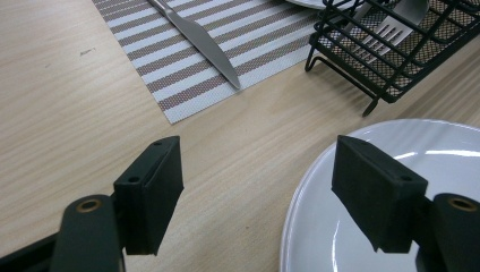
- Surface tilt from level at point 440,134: 32 deg
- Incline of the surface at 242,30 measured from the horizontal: 1 deg
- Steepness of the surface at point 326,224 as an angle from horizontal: 27 deg
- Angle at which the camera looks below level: 58 deg
